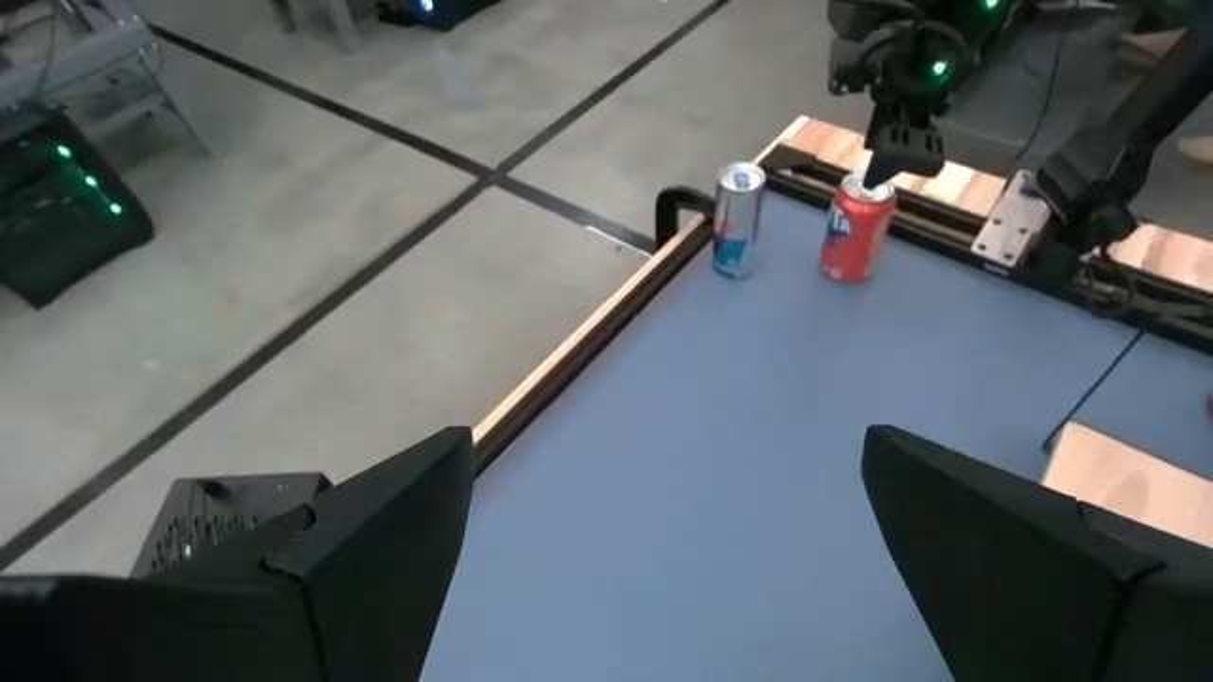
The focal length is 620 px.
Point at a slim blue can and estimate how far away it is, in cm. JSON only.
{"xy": [743, 179], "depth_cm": 68.2}
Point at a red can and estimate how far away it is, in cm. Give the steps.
Position in the image: (861, 209)
Edge pixels: (826, 219), (883, 238)
Size in the image = √((883 − 826)² + (238 − 219)²) = 60 px
Real size ≈ 6.7 cm
Depth = focal length × real size / size in the image = 620 × 6.7 / 60 = 69.2 cm
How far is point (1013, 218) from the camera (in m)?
0.769
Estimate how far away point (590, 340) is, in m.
0.700
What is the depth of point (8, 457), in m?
1.708
